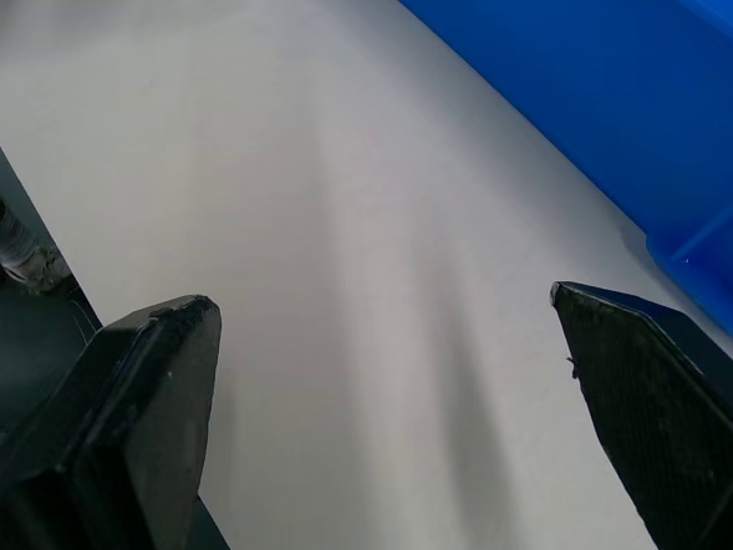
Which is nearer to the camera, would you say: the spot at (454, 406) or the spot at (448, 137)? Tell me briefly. Pretty sure it's the spot at (454, 406).
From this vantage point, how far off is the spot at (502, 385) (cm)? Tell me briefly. About 15.3 centimetres.
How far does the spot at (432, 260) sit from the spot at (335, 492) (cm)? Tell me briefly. Estimated: 8.0 centimetres.
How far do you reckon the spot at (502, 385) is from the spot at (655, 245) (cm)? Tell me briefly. Roughly 7.8 centimetres in a straight line.
